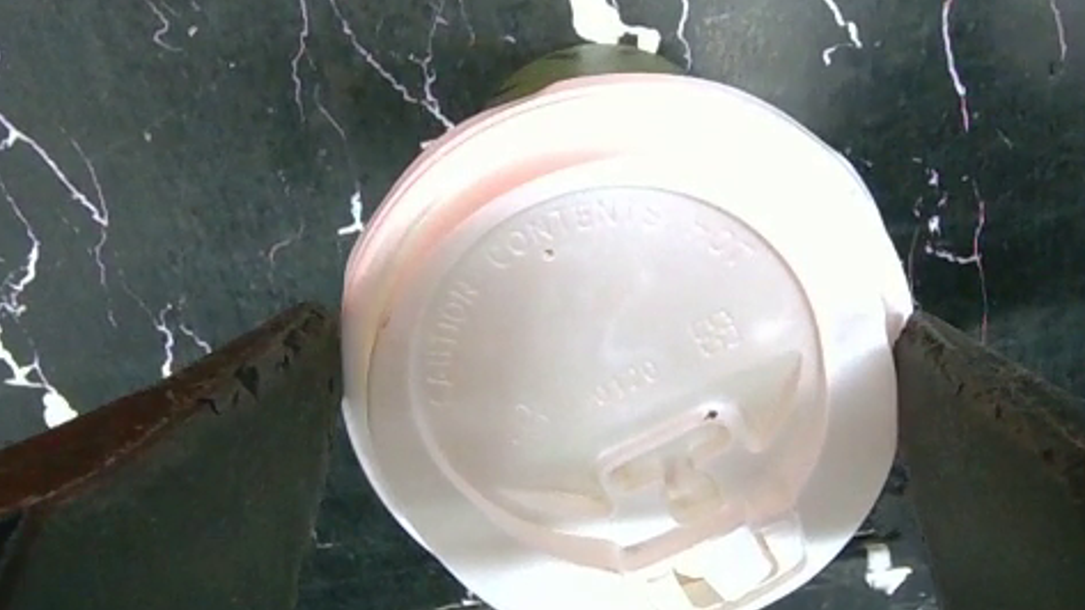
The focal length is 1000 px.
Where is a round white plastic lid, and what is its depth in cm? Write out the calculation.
Position in the image: (629, 292)
Opposite edges: (345, 358), (888, 358)
Span in pixels = 888 - 345 = 543 px
True span ≈ 8.0 cm
Distance from the camera = focal length × true span / span in pixels = 1000 × 8.0 / 543 = 14.7 cm
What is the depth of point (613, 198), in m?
0.137
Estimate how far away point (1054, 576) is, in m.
0.092
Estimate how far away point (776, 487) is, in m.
0.149
